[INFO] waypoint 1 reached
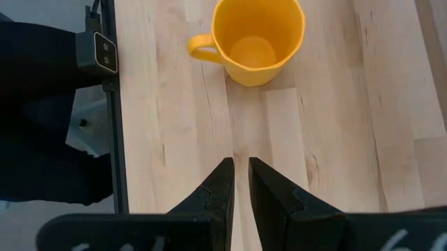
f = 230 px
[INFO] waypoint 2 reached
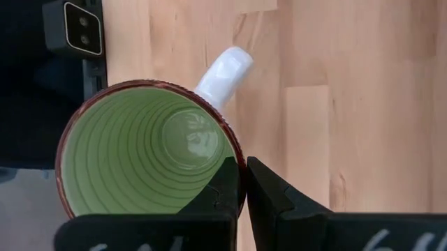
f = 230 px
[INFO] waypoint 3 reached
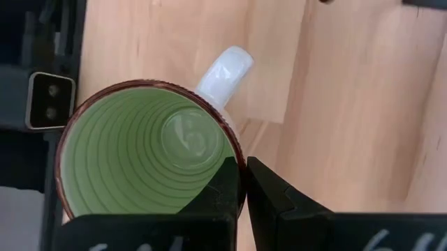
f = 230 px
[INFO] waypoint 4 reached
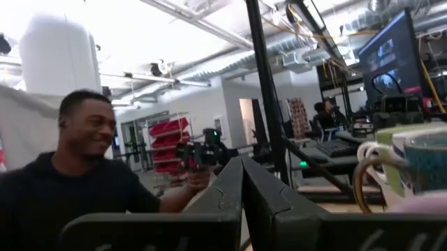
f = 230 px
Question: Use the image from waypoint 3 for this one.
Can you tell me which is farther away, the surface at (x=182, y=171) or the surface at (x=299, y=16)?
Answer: The surface at (x=299, y=16)

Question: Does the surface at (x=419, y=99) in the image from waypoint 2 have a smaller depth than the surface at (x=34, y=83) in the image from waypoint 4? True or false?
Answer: True

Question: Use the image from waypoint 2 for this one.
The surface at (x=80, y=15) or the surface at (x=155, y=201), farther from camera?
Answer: The surface at (x=80, y=15)

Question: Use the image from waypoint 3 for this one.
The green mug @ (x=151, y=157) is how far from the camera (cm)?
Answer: 14.6 cm

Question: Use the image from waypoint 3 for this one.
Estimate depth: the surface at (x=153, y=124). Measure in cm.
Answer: 14.5 cm

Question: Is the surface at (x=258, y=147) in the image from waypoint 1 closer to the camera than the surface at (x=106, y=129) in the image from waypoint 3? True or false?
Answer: False

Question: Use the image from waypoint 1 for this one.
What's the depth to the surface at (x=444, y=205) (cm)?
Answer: 28.0 cm

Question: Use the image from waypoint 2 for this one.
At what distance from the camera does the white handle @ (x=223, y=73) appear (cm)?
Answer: 12.3 cm

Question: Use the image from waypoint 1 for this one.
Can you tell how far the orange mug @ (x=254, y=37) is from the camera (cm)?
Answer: 30.2 cm

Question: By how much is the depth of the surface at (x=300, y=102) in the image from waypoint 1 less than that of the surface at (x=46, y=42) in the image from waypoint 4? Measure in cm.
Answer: 184.2 cm

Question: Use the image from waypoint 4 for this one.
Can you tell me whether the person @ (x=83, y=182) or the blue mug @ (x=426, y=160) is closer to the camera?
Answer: The blue mug

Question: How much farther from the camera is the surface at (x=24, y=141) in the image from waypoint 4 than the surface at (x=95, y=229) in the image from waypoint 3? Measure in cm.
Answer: 102.8 cm

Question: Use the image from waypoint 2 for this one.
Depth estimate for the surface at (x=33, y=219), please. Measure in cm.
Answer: 119.5 cm

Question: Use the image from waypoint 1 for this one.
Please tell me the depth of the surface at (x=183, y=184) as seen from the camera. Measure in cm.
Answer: 30.3 cm

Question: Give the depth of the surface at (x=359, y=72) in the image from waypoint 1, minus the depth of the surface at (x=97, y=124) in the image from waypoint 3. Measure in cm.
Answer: 18.3 cm

